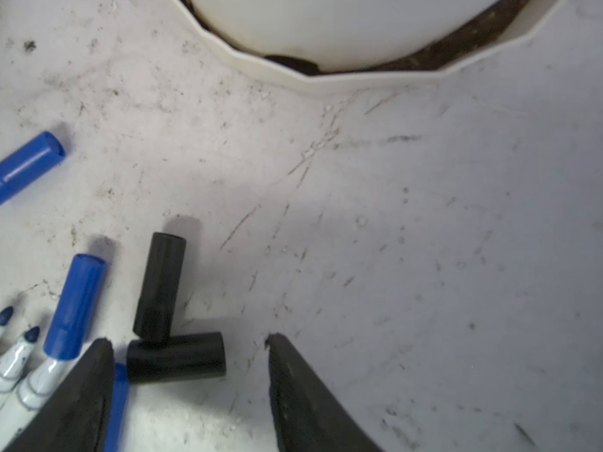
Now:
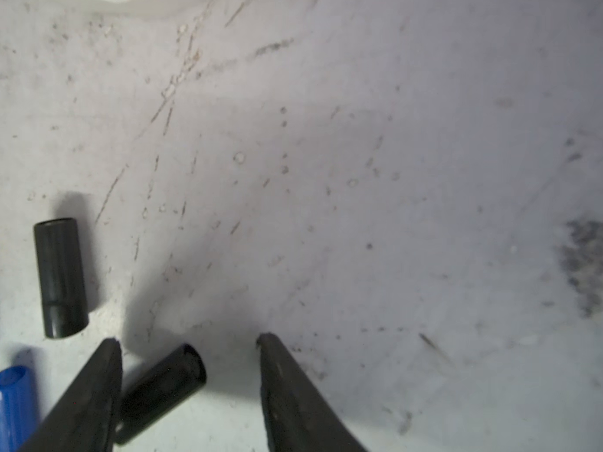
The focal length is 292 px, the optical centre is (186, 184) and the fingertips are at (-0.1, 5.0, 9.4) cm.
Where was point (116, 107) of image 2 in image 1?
[259, 156]
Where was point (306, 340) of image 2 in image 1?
[402, 405]
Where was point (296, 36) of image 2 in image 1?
[424, 134]
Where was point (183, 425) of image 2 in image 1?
out of view
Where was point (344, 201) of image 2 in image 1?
[452, 279]
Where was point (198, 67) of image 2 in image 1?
[337, 140]
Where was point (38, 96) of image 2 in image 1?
[194, 132]
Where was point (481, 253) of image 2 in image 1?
[579, 357]
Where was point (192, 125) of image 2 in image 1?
[323, 185]
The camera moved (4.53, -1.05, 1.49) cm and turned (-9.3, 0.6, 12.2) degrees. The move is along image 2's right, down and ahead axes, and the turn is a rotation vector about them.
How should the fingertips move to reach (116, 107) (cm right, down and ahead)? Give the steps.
Match in image 1: (259, 156)
Lens distortion: small
With the camera's turn undone = (259, 156) rotated by (9.3, -0.6, -12.2) degrees = (245, 92)
Parallax in x = 245 - 116 = 129 px
Pixels from centre = 245 - 186 = 59 px
Depth = (focal length * move right - pixels from centre * move ahead) / parallax = (292 * 4.53 - 59 * 1.49) / 129 = (1322.76 - 87.91) / 129 = 1234.85 / 129 = 9.6 cm
Right of the camera: about -2.3 cm
Down from the camera: about -2.3 cm
Offset = (right, down, depth) - fingertips = (-2.3, -2.3, 9.6) - (-0.1, 5.0, 9.4) = (-2.2, -7.3, 0.2) cm
Between the fingers? no
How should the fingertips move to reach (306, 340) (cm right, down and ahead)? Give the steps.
Match in image 1: (402, 405)
Lens distortion: small
With the camera's turn undone = (402, 405) rotated by (9.3, -0.6, -12.2) degrees = (412, 294)
Parallax in x = 412 - 306 = 106 px
Pixels from centre = 412 - 186 = 226 px
Depth = (focal length * move right - pixels from centre * move ahead) / parallax = (292 * 4.53 - 226 * 1.49) / 106 = (1322.76 - 336.74) / 106 = 986.02 / 106 = 9.3 cm
Right of the camera: about 3.8 cm
Down from the camera: about 4.6 cm
Offset = (right, down, depth) - fingertips = (3.8, 4.6, 9.3) - (-0.1, 5.0, 9.4) = (3.9, -0.4, -0.1) cm
Between the fingers? maybe
